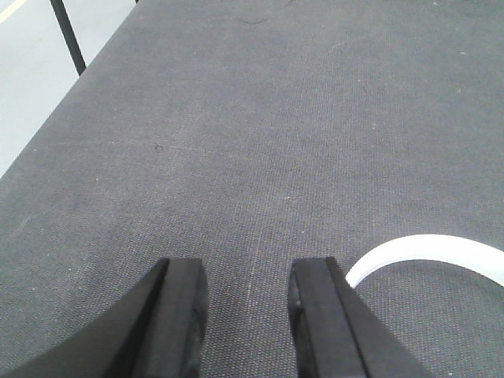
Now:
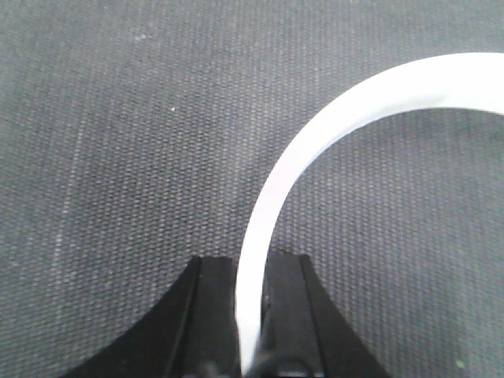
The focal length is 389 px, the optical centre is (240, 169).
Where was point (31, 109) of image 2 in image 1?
[236, 224]
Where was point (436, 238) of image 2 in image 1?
[437, 311]
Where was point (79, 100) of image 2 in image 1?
[258, 223]
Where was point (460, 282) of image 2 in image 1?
[450, 334]
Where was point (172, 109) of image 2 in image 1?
[302, 232]
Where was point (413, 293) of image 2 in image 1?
[426, 336]
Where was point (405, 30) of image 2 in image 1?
[419, 208]
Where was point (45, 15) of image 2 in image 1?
[243, 183]
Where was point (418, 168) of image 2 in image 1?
[427, 276]
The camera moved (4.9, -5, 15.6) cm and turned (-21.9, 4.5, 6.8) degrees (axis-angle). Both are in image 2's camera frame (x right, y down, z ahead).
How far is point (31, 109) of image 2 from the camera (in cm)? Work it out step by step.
In image 1: (236, 224)
Lens distortion: small
With the camera's turn undone = (236, 224) rotated by (21.9, -4.5, -6.8) degrees = (202, 75)
Shift in x = 202 - 31 = 171 px
Pixels from centre = 202 - 240 = -38 px
Depth = (focal length * move right - pixels from centre * move ahead) / shift = (389 * 4.9 - (-38) * 15.6) / 171 = (1906.1 - (-592.8)) / 171 = 2498.9 / 171 = 14.6 cm
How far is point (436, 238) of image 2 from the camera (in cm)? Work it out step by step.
In image 1: (437, 311)
Lens distortion: small
With the camera's turn undone = (437, 311) rotated by (21.9, -4.5, -6.8) degrees = (397, 134)
Shift in y = 134 - 238 = -104 px
Pixels from centre = 134 - 169 = -35 px
Depth = (focal length * move down - pixels from centre * move ahead) / shift = (389 * (-5) - (-35) * 15.6) / (-104) = (-1945 - (-546)) / (-104) = -1399 / (-104) = 13.5 cm
